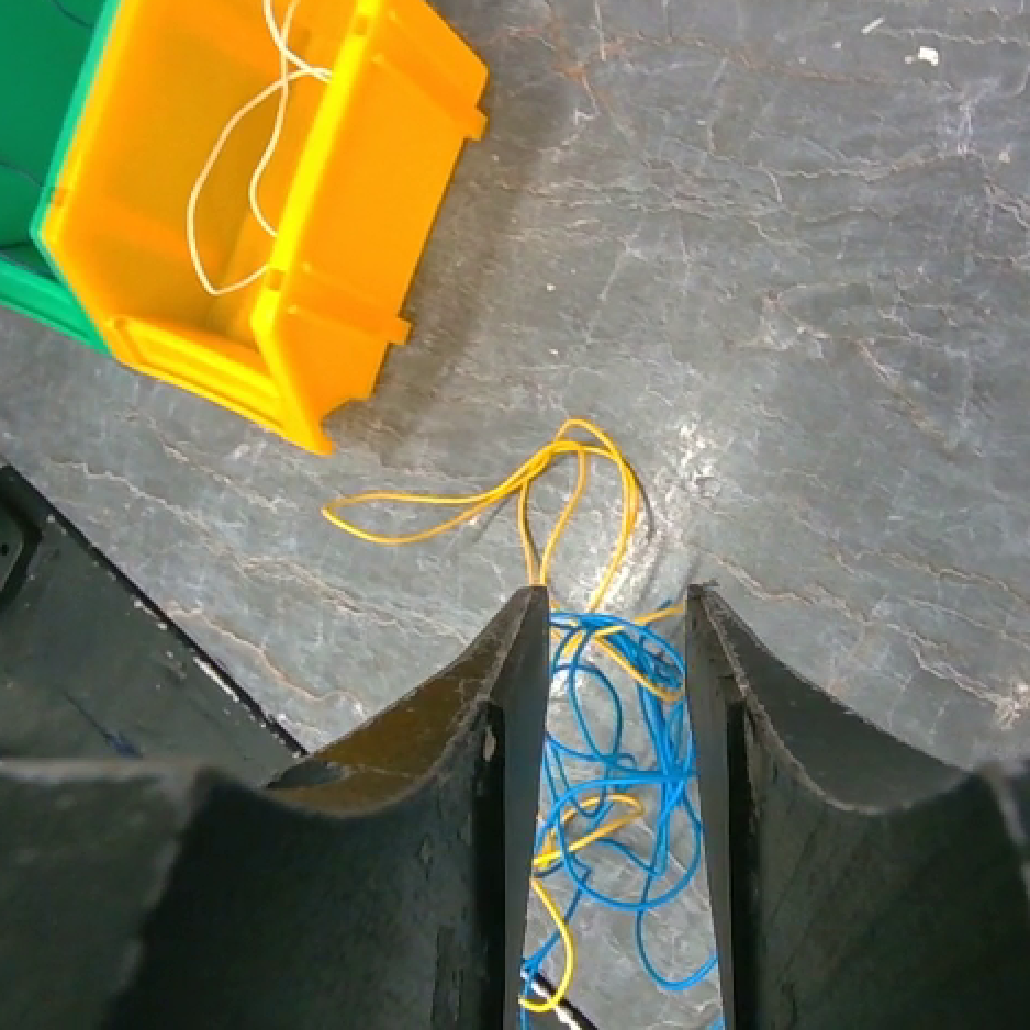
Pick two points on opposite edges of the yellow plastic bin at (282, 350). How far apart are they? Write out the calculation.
Real size ≈ 13.6 cm
Edge pixels: (75, 109), (425, 239)
Apparent size = √((425 - 75)² + (239 - 109)²) = 373 px
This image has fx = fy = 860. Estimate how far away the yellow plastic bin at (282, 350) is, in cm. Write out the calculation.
Depth = focal length × real size / apparent size = 860 × 13.6 / 373 = 31.4 cm
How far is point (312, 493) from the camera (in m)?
0.37
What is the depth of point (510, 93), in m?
0.35
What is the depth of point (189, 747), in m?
0.38
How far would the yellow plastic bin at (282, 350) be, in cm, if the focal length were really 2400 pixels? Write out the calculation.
Depth = focal length × real size / apparent size = 2400 × 13.6 / 373 = 87.5 cm
